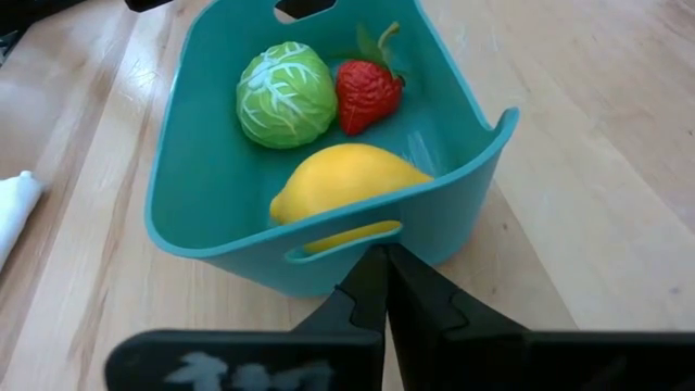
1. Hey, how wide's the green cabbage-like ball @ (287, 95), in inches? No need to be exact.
About 2 in
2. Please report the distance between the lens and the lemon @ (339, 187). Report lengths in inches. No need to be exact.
About 5 in
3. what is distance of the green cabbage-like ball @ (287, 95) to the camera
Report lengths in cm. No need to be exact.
About 15 cm
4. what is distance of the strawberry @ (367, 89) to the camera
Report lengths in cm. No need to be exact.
About 16 cm
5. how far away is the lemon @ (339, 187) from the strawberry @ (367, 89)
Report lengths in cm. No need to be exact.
About 6 cm
